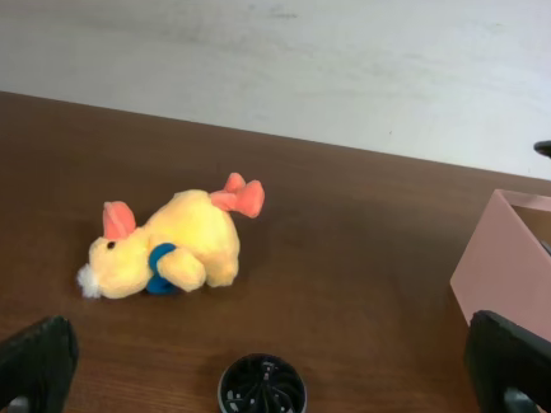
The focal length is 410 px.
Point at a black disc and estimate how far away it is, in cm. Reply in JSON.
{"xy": [262, 389], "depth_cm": 23.1}
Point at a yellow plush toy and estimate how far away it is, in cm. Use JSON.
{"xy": [160, 257], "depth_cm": 29.2}
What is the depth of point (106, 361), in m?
0.26
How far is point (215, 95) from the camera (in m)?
0.61
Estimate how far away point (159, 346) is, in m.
0.28
